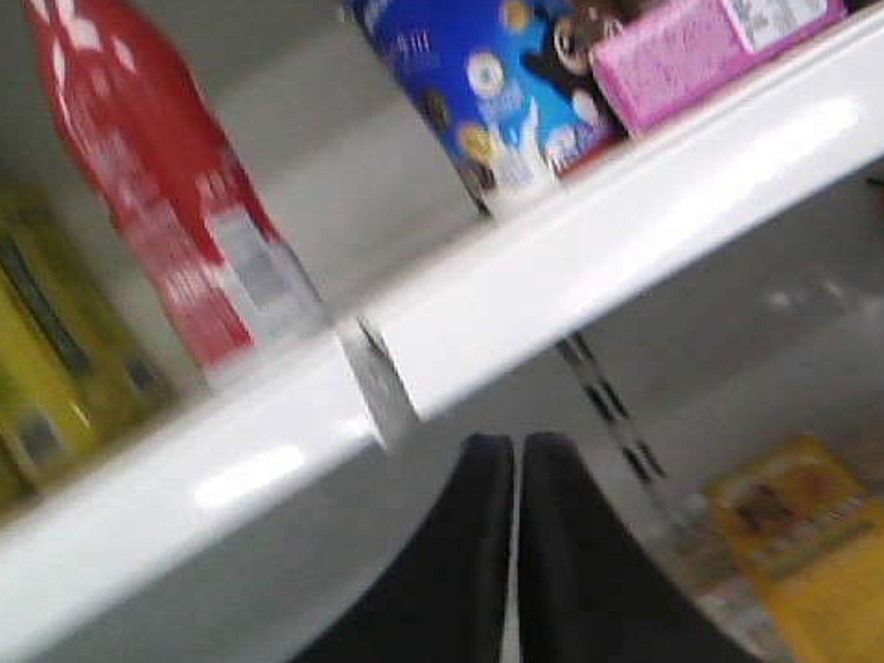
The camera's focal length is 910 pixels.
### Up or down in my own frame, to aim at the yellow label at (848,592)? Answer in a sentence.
From the wrist cam's viewpoint, getting the tool on the yellow label at (848,592) means going down.

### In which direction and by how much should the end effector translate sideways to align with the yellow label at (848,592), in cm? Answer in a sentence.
The arm's lateral step to align the jaws with the yellow label at (848,592) is 15.2 centimetres right.

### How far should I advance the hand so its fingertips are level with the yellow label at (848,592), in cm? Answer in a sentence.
The gripper's remaining advance to be level with the yellow label at (848,592) is 23.2 centimetres.

